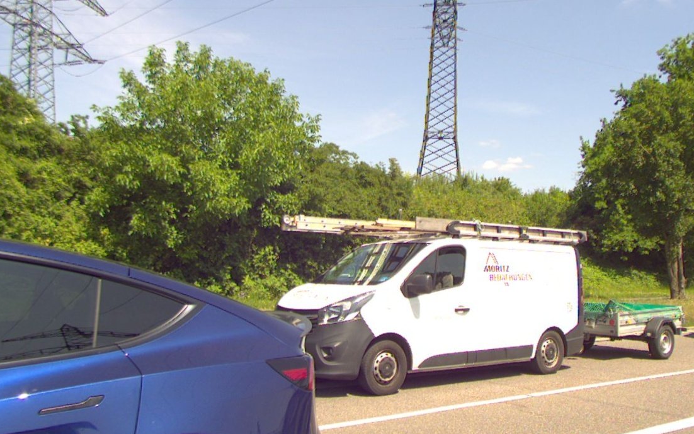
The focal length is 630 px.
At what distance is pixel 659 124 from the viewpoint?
21334mm

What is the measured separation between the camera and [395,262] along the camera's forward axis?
9302 millimetres

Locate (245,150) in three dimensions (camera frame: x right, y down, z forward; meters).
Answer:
(-2.93, -1.84, 18.32)

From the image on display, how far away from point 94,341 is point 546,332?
7177 millimetres

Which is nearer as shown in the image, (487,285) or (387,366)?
(387,366)

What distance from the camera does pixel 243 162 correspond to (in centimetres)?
1924

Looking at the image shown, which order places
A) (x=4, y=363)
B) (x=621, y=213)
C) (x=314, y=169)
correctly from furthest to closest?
(x=621, y=213) → (x=314, y=169) → (x=4, y=363)

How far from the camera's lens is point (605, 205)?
38877 mm

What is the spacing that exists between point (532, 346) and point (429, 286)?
228cm

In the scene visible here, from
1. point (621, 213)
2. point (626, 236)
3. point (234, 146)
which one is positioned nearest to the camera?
point (234, 146)

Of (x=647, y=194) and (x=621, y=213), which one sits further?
(x=621, y=213)

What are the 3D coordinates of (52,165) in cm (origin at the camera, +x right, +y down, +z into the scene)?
(-983, -164, 2114)

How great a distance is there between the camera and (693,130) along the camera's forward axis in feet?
70.2

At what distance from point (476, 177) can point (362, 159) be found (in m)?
15.7

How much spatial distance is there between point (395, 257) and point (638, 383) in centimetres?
364

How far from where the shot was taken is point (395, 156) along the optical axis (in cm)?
2613

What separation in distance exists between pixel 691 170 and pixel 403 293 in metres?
20.7

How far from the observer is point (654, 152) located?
21.3 m

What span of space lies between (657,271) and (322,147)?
22462mm

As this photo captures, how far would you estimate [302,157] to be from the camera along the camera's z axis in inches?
821

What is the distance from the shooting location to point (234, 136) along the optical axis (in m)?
20.3

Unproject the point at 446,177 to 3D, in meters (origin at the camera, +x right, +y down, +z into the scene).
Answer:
(5.79, -2.19, 36.77)

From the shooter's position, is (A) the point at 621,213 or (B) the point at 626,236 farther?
(A) the point at 621,213
